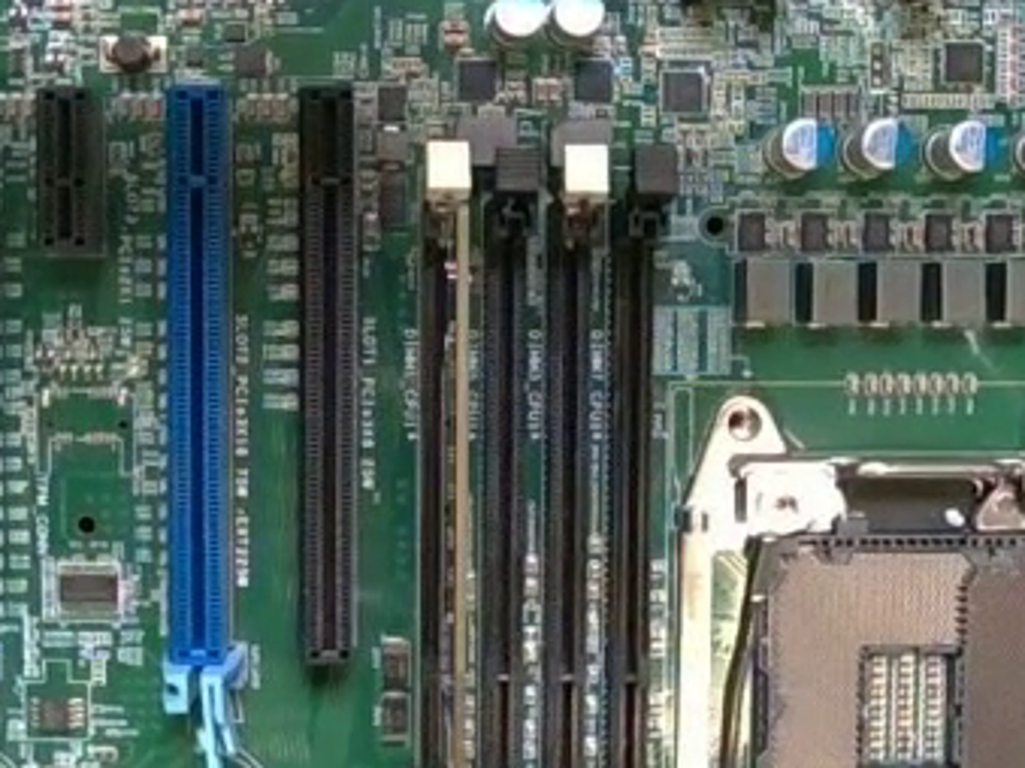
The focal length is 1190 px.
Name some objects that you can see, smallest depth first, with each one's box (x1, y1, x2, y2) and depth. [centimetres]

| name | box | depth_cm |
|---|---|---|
| cylindrical capacitor | [925, 118, 992, 181] | 18.7 |
| cylindrical capacitor | [765, 118, 835, 181] | 18.8 |
| black RAM slot | [299, 85, 360, 668] | 19.2 |

